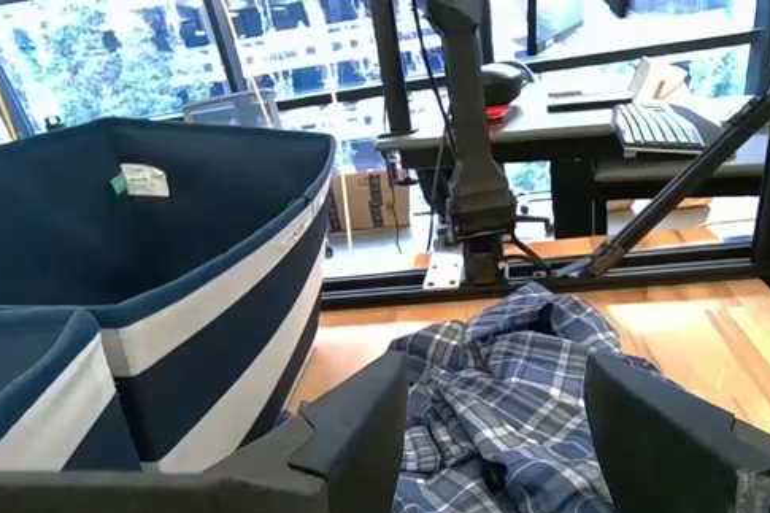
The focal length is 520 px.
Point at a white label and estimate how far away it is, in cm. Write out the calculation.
Pixel: (143, 177)
Edge pixels: (126, 180), (165, 180)
Size in the image = 165 - 126 = 39 px
Real size: about 4.3 cm
Distance from the camera = focal length * real size / size in the image = 520 * 4.3 / 39 = 57.3 cm
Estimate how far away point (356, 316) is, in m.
0.702
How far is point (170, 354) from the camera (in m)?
0.254
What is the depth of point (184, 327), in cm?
25.9
